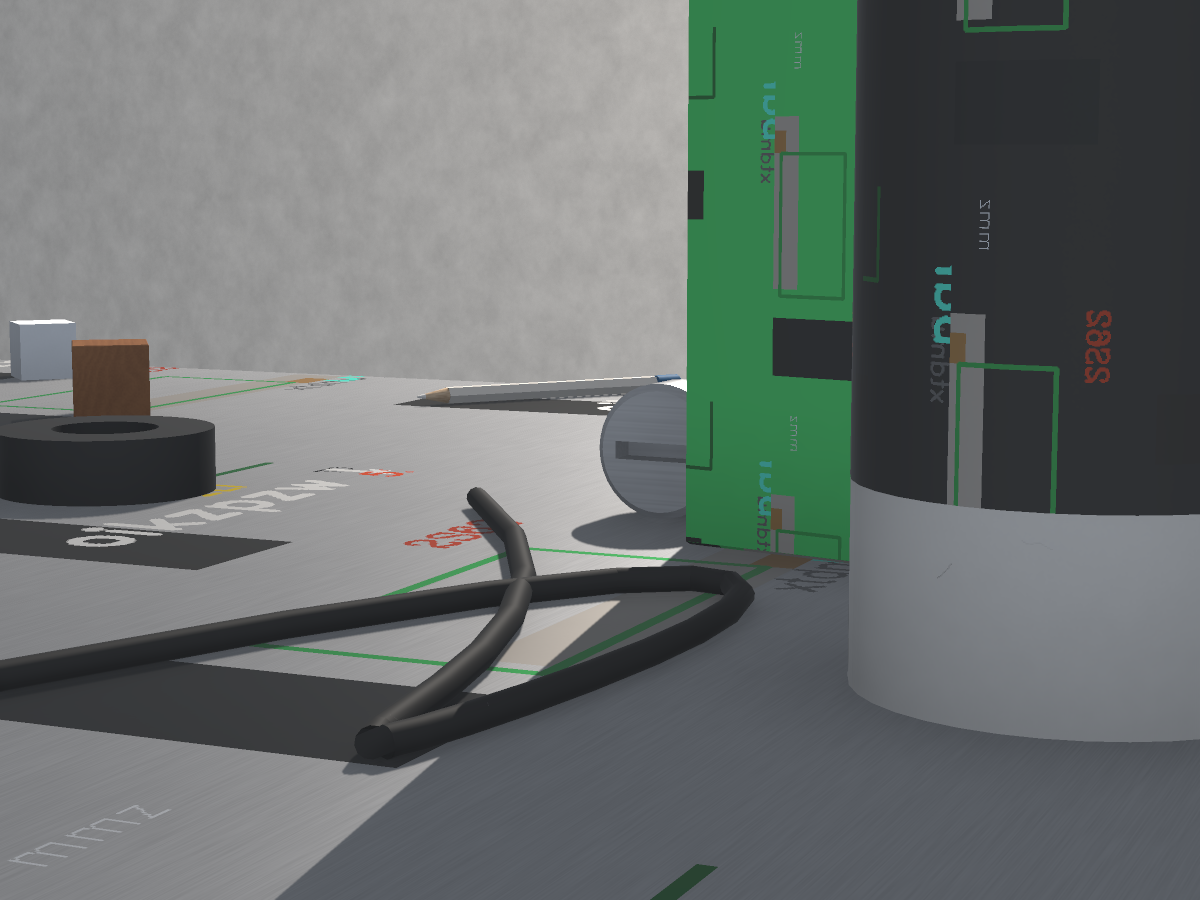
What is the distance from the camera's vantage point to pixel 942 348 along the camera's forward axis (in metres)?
0.408

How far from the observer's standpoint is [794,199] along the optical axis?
22.67 inches

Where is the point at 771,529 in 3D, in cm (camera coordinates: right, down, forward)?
(4.4, 2.0, 59.0)

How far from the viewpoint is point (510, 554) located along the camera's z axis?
56.4 cm

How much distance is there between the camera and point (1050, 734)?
1.331ft

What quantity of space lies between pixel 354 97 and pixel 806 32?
352.0cm

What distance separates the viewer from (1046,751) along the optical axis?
0.398 m

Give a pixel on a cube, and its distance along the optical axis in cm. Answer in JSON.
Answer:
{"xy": [111, 377], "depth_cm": 88.0}

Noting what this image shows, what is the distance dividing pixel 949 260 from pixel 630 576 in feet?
0.508

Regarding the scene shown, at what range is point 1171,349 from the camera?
15.56 inches

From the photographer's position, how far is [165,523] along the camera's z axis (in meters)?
0.639

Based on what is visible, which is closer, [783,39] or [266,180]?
[783,39]

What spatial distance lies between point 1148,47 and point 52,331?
731 millimetres

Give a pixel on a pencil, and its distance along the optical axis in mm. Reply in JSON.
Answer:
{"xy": [542, 389], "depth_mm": 955}

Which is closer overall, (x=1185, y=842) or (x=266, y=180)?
(x=1185, y=842)

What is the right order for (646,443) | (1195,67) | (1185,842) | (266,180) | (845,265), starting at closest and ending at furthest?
(1185,842) < (1195,67) < (845,265) < (646,443) < (266,180)

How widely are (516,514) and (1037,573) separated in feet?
0.891

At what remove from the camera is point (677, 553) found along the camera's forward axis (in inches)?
23.32

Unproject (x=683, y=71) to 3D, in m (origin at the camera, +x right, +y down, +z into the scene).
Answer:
(0.130, -0.591, 3.617)
